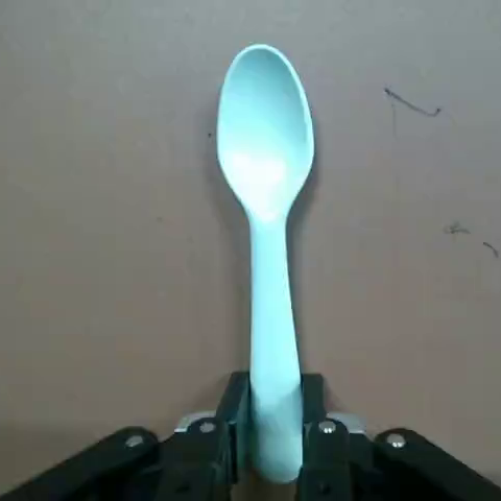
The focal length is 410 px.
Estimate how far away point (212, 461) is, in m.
0.09
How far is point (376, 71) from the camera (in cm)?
14.1
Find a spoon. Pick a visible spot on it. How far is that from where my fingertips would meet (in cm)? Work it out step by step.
Where the fingertips would meet: pixel (278, 393), depth ≈ 15.6 cm
Spoon: pixel (265, 129), depth ≈ 14.1 cm
Forward = object depth − fingertip depth = 14.1 − 15.6 = -1.5 cm
Right of the fingertips ≈ -0.4 cm
Down from the fingertips ≈ -9.7 cm
Straight-line distance = √(forward² + right² + down²) = √((-1.5)² + (-0.4)² + (-9.7)²) = 9.8 cm
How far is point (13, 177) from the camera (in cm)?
15.5
